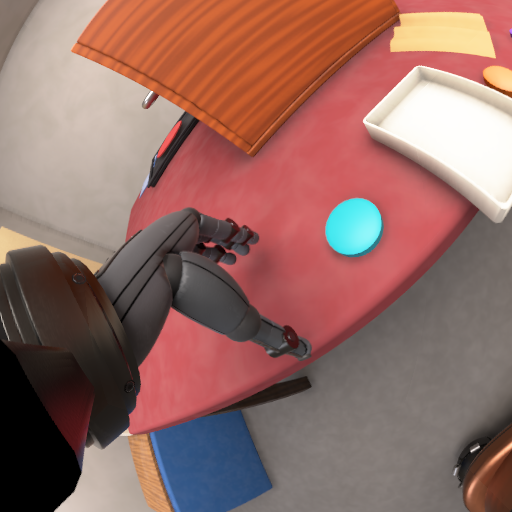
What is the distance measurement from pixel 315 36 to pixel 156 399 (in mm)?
575

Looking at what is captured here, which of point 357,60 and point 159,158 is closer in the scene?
point 357,60

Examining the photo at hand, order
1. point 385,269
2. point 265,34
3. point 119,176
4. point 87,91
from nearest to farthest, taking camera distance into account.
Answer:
point 385,269, point 265,34, point 87,91, point 119,176

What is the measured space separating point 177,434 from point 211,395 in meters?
0.879

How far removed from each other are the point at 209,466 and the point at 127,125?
2.364 metres

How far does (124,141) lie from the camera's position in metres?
1.488

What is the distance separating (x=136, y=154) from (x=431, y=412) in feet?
8.271

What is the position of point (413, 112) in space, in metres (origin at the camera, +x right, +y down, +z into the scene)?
(0.135, -0.123, 0.125)

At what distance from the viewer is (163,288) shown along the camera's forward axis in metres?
0.069

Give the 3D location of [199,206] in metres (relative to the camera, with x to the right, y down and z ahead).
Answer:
(-0.094, -0.082, 0.349)

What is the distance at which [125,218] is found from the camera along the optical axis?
1996mm

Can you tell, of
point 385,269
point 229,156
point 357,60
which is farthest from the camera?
point 229,156

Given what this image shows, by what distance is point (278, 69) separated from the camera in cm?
19.7

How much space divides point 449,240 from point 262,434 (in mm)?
1236

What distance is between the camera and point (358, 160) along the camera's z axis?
0.529 feet

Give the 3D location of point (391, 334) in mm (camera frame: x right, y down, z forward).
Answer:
(512, 297, 683)

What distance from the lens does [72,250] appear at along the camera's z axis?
1730mm

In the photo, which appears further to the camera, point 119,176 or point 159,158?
point 119,176

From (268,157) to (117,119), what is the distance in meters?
1.890

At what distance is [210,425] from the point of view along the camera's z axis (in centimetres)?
84.7

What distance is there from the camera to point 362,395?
2.196ft

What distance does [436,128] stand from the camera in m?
0.109

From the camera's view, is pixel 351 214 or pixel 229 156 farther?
pixel 229 156
